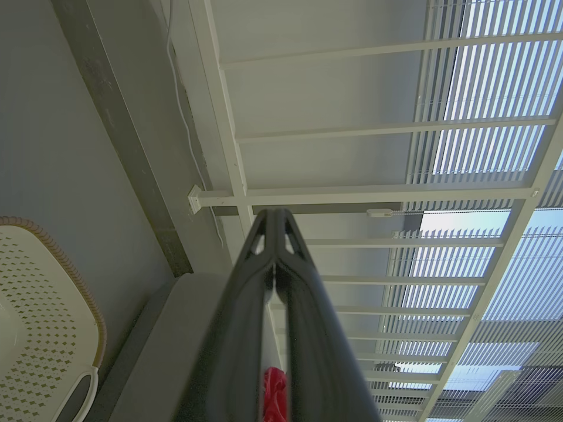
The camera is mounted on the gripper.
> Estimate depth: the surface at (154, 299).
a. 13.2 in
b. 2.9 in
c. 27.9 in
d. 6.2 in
c
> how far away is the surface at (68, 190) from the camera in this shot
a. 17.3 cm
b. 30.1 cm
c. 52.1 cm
c
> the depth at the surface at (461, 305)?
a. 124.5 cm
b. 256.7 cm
a
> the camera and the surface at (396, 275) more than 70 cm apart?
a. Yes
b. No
a
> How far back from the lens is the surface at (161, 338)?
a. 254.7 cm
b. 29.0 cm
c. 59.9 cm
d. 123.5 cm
c
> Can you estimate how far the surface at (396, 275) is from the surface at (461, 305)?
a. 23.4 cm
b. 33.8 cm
b
